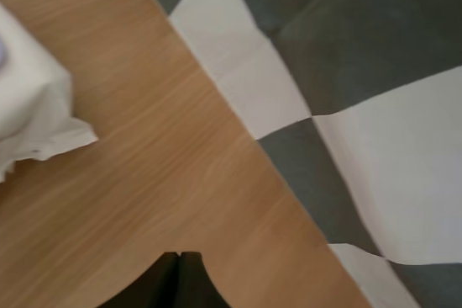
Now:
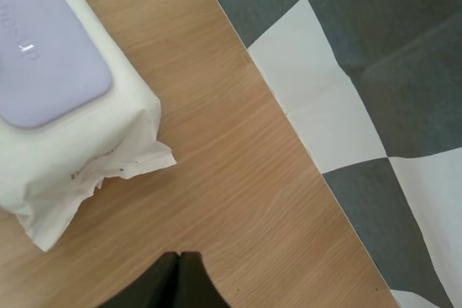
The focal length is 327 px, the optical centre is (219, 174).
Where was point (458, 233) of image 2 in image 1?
[377, 182]
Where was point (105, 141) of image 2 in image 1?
[8, 121]
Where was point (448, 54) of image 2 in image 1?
[350, 7]
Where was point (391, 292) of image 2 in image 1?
[329, 246]
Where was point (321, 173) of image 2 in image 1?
[255, 139]
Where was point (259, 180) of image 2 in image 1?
[192, 151]
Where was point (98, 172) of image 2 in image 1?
[8, 156]
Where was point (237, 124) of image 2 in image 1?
[164, 96]
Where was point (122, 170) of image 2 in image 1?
[36, 151]
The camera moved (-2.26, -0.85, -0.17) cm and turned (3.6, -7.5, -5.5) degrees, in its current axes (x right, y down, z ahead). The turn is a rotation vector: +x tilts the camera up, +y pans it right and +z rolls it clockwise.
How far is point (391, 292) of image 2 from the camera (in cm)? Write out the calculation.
Same point in image 1: (329, 246)
Lens distortion: small
Without the rotation = (329, 246) rotated by (-3.6, 7.5, 5.5) degrees = (372, 286)
Parallax in x = 372 − 391 = -19 px
Pixels from centre = 372 − 219 = 153 px
Depth = (focal length × move right − pixels from centre × move ahead) ÷ parallax = (327 × (-2.26) − 153 × (-0.17)) ÷ (-19) = (-739.02 − (-26.01)) ÷ (-19) = -713.01 ÷ (-19) = 37.5 cm
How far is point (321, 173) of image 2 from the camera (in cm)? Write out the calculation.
Same point in image 1: (255, 139)
Lens distortion: small
Without the rotation = (255, 139) rotated by (-3.6, 7.5, 5.5) degrees = (301, 165)
Parallax in x = 301 − 321 = -20 px
Pixels from centre = 301 − 219 = 82 px
Depth = (focal length × move right − pixels from centre × move ahead) ÷ parallax = (327 × (-2.26) − 82 × (-0.17)) ÷ (-20) = (-739.02 − (-13.94)) ÷ (-20) = -725.08 ÷ (-20) = 36.3 cm
